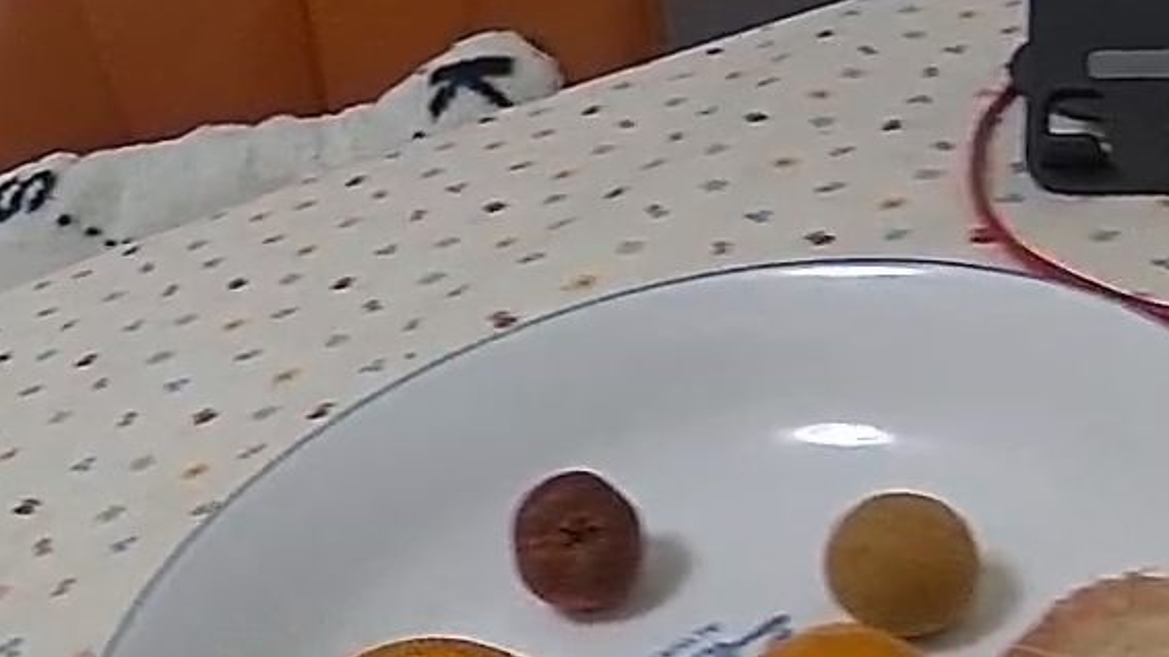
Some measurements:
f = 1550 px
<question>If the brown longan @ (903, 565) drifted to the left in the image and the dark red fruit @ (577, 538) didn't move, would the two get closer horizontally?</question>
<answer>yes</answer>
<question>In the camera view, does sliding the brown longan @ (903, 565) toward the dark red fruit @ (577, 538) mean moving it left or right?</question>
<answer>left</answer>
